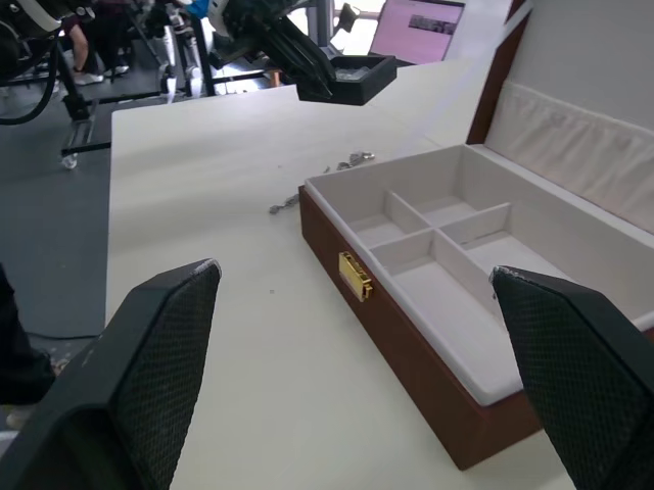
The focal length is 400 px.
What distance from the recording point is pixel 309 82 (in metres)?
0.345

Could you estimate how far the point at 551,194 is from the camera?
296mm

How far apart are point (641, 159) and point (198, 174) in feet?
1.352

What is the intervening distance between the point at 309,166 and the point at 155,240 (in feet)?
0.631

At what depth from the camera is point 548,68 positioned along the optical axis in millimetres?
313

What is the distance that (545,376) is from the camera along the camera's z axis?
0.263 feet

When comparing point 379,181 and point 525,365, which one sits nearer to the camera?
point 525,365

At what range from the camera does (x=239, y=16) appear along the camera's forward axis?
0.312m

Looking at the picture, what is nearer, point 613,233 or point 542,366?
point 542,366

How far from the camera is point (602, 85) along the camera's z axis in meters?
0.277

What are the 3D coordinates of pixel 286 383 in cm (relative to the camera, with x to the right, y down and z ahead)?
(-2.4, 8.4, 24.0)

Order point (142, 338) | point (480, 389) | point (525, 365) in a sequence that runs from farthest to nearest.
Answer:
point (480, 389)
point (525, 365)
point (142, 338)

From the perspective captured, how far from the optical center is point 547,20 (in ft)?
1.004

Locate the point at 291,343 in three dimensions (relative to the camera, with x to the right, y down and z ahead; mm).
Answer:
(-23, 66, 264)

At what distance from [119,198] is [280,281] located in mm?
229

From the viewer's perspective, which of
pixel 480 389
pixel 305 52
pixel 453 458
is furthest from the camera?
pixel 305 52

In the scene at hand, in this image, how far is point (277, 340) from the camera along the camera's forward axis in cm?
26.6

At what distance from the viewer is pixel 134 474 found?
0.198ft

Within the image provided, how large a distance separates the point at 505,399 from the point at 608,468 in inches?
4.62

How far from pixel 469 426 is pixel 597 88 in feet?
0.836

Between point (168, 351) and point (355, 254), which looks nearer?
point (168, 351)

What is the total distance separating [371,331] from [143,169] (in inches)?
14.22

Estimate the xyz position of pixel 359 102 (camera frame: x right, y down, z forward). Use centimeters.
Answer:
(3.0, -12.7, 35.8)
